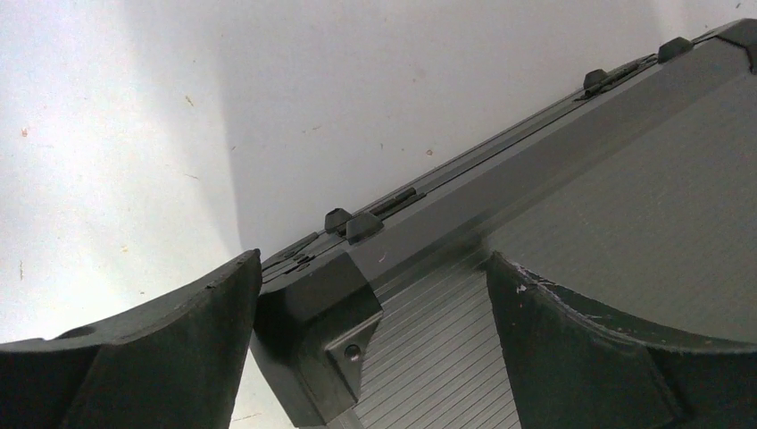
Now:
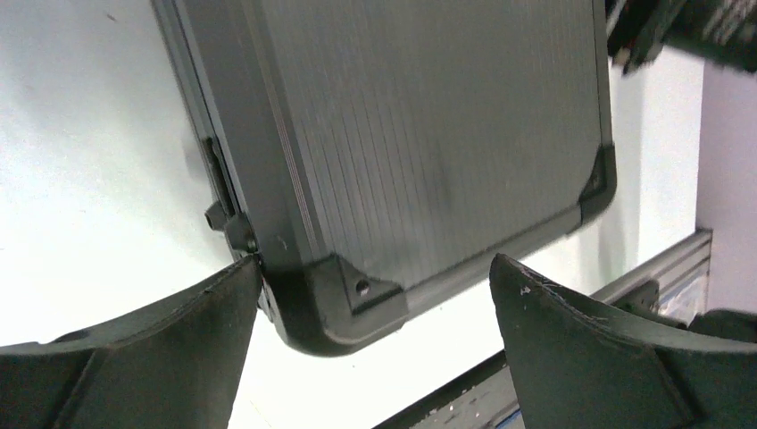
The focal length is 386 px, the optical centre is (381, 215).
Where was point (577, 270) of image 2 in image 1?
out of view
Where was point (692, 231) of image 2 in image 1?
out of view
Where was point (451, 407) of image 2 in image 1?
out of view
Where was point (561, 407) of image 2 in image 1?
on the gripper
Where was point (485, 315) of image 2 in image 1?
out of view
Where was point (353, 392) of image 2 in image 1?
out of view
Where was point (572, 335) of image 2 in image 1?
on the gripper
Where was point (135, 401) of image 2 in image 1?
on the gripper
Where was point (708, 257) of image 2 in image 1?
out of view
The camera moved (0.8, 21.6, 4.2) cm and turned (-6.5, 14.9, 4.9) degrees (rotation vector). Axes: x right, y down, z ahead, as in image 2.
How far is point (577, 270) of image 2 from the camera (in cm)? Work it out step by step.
Match in image 1: out of view, so can't triangulate
Depth by eye ≈ 42.4 cm
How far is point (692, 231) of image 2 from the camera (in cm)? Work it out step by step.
Match in image 1: out of view, so can't triangulate
Depth by eye ≈ 60.6 cm
